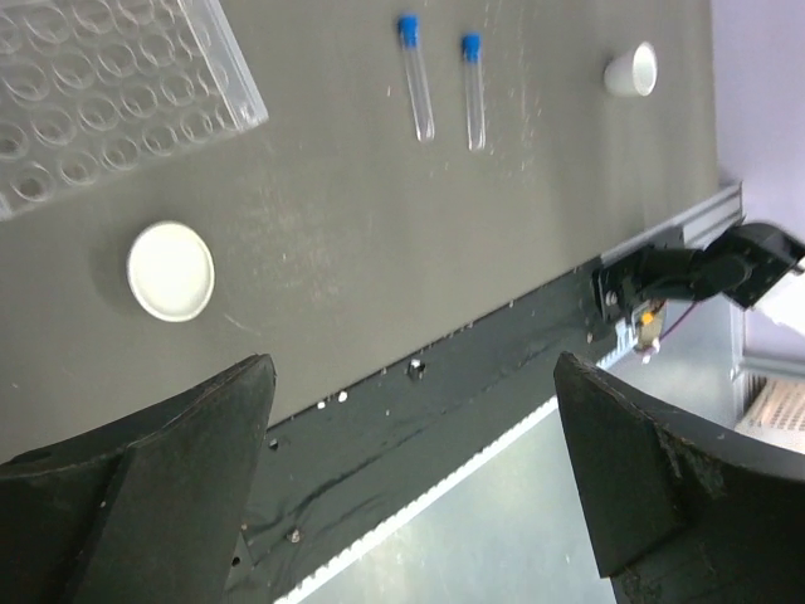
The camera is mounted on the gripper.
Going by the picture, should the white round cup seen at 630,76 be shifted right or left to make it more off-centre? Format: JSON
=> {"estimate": "right"}
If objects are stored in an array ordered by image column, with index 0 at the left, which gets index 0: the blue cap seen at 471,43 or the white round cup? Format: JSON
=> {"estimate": "the blue cap"}
